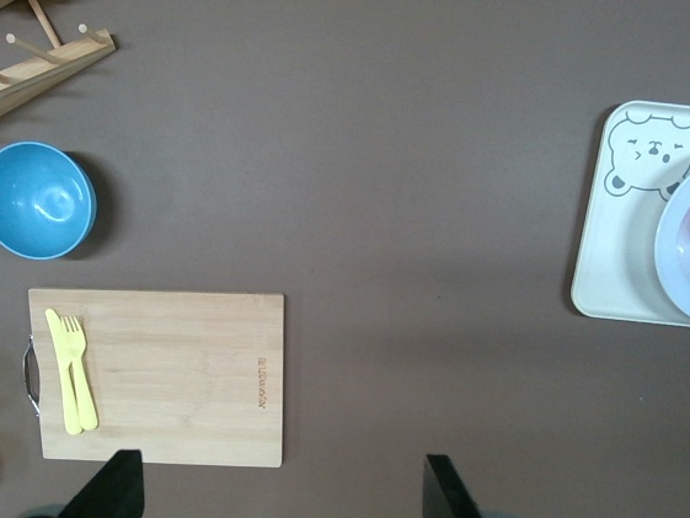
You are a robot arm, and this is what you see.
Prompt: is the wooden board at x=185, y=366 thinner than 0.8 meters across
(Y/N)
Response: Y.

